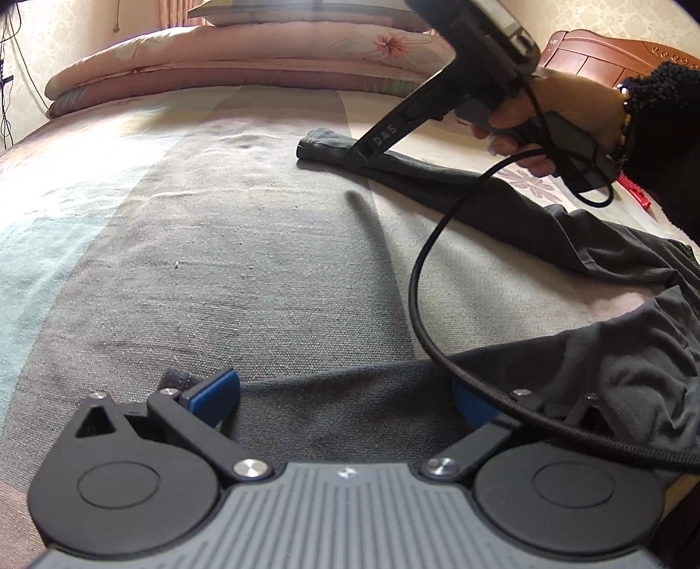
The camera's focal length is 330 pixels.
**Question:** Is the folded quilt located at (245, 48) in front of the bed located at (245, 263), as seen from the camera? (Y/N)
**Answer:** N.

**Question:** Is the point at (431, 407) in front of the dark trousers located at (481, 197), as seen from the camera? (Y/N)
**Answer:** Y.

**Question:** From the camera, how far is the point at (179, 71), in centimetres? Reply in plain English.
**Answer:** The range from the camera to the point at (179, 71) is 62.3 cm.

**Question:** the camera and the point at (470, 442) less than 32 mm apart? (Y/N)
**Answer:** N.

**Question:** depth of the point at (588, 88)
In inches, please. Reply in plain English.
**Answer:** The camera sees the point at (588, 88) at a depth of 5.1 in.

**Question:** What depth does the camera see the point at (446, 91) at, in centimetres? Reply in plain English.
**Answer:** Along the camera's viewing axis, the point at (446, 91) is 16.6 cm out.

